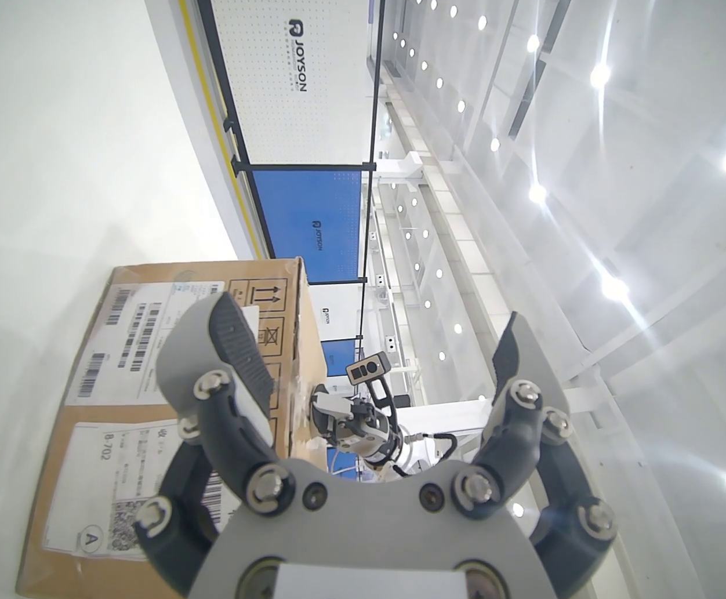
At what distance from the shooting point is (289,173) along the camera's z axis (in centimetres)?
236.1

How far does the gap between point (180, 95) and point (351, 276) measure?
2.23 meters

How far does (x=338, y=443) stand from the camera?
1.163 ft

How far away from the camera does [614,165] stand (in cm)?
342.5

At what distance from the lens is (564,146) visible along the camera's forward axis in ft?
13.36

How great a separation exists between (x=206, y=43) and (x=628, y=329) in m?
5.28

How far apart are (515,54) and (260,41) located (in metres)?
5.12

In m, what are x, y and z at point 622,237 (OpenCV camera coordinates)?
(3.498, -0.842, 3.450)

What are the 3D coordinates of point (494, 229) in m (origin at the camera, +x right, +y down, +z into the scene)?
(2.701, -1.435, 5.590)

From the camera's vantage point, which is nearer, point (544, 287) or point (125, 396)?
point (125, 396)

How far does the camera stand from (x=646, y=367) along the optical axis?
3.25 m

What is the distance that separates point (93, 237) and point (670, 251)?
479.7 cm

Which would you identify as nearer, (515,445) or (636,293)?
(515,445)

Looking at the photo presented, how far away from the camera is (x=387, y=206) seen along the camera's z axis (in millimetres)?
8157

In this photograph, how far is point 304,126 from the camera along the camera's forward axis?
208.6 centimetres

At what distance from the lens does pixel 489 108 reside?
5.32m

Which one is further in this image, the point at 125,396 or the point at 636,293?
the point at 636,293

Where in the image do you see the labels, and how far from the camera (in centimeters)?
(128,343), 20.1 centimeters
